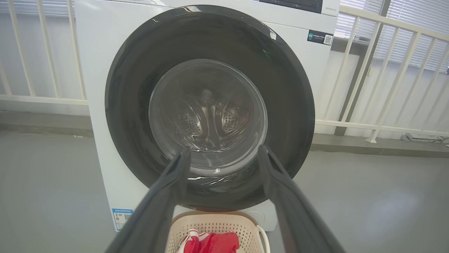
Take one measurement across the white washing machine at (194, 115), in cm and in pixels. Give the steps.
Real size ≈ 54.2 cm
Edges: (90, 115), (314, 115)
Apparent size = 314 - 90 = 224 px
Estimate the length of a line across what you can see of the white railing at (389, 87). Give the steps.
Real size ≈ 92.0 cm
Edges: (378, 134), (406, 23)
Apparent size = √((406 - 378)² + (134 - 23)²) = 114 px
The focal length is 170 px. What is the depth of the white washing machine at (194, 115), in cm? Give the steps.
Depth = focal length × real size / apparent size = 170 × 54.2 / 224 = 41.1 cm
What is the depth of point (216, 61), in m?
0.390
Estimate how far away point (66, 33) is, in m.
1.141
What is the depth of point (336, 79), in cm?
140.3
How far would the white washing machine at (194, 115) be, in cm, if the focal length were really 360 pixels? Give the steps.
Depth = focal length × real size / apparent size = 360 × 54.2 / 224 = 87.1 cm
